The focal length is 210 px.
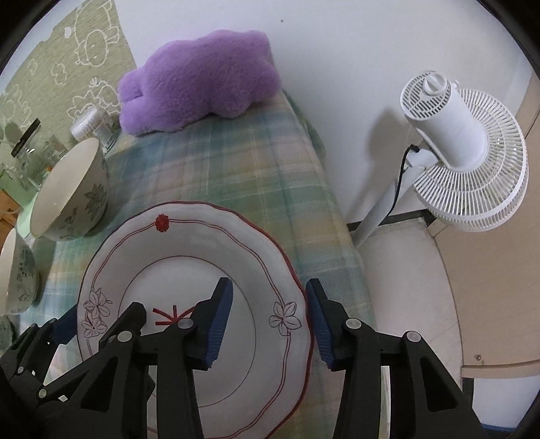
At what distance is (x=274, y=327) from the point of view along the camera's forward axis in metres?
0.105

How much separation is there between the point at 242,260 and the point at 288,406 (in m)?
0.087

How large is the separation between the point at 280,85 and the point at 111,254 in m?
0.260

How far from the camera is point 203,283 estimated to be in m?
0.133

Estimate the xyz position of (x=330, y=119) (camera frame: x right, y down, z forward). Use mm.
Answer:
(128, -227, 367)

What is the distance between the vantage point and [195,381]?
0.106 meters

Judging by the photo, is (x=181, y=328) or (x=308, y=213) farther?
(x=308, y=213)

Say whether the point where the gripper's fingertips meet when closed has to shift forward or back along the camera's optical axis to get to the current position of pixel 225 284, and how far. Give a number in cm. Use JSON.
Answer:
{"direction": "back", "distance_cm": 2.2}

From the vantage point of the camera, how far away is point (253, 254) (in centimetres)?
11.8

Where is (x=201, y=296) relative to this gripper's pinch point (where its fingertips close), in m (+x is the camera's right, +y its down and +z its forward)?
(-0.046, 0.008, 0.002)

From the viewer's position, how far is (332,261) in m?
0.145

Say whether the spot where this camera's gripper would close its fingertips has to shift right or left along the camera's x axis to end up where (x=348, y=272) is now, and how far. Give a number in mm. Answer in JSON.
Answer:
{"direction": "right", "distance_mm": 57}

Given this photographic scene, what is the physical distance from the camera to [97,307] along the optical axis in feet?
0.358

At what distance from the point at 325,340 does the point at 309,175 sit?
0.143 m

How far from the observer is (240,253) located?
0.402 feet

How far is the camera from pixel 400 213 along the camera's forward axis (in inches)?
33.50

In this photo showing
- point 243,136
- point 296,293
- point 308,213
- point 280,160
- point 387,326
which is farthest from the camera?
point 387,326

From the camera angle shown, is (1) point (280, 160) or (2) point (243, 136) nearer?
(1) point (280, 160)

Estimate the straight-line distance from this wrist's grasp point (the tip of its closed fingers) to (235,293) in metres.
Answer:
0.023

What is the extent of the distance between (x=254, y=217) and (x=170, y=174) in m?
0.110

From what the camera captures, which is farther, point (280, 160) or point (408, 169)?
point (408, 169)

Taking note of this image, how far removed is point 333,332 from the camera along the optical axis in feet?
0.236

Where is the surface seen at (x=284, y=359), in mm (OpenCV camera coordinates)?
(9, 66, 92)

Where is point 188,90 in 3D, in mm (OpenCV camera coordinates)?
(-93, -164, 189)

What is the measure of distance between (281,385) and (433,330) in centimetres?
105.7

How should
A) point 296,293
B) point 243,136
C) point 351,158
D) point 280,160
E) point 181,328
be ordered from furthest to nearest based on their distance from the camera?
1. point 351,158
2. point 243,136
3. point 280,160
4. point 296,293
5. point 181,328

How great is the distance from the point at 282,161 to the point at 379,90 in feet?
1.035
